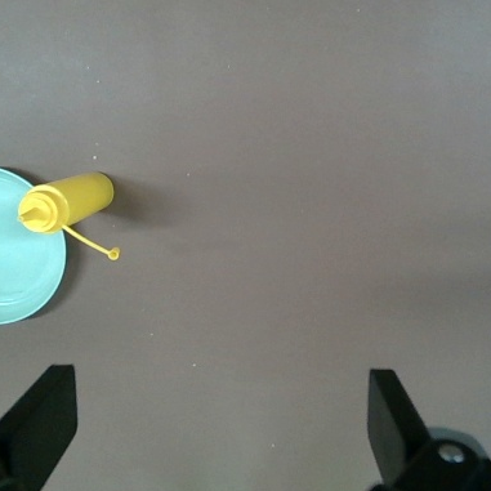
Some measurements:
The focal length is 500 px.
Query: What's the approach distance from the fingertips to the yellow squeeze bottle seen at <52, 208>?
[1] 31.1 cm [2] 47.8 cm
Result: [1] 31.1 cm
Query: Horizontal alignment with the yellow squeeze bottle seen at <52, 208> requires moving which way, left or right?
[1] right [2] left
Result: [2] left
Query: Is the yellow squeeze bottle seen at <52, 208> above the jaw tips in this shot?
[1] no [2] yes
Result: [2] yes
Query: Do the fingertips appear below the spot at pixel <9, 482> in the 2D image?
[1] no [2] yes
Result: [1] no
